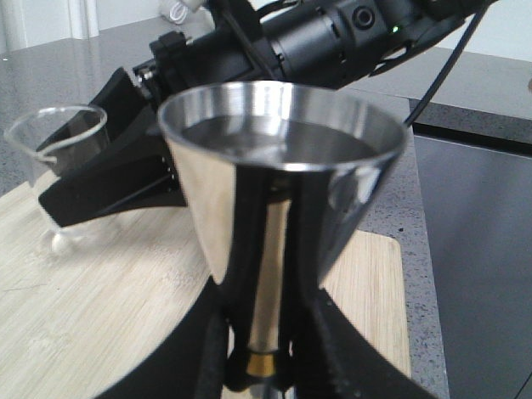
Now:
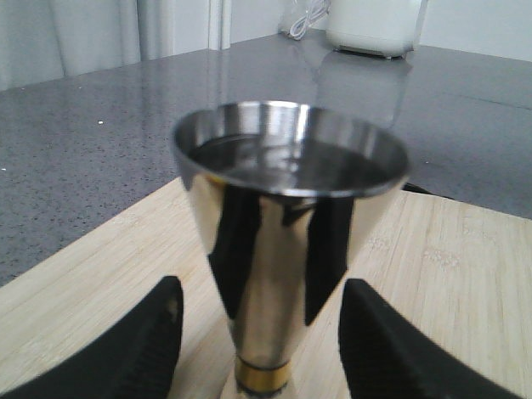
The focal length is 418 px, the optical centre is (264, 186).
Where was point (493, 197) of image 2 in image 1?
hidden
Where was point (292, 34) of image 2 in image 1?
[173, 18]
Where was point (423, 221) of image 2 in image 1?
hidden
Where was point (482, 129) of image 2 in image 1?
hidden
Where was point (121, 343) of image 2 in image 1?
on the gripper
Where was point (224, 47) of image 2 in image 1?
[92, 34]
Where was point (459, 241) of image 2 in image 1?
hidden
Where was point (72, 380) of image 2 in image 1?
on the gripper
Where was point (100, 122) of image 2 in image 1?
out of view
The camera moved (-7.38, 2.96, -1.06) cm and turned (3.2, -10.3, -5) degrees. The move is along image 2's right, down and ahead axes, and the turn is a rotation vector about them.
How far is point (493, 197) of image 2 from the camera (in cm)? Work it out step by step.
Same point in image 1: hidden, so can't triangulate
Estimated depth ≈ 37.5 cm
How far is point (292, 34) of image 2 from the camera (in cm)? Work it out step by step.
Same point in image 1: (173, 18)
Lens distortion: small
With the camera's turn undone = (173, 18) rotated by (-3.2, 10.3, 5) degrees = (264, 44)
Parallax in x = 264 - 292 = -28 px
Pixels from centre = 264 - 264 = 0 px
Depth = (focal length · move right - pixels from centre · move ahead) / parallax = (418 · (-7.38) - 0 · (-1.06)) / (-28) = (-3084.84 - 0) / (-28) = -3084.84 / (-28) = 110.2 cm
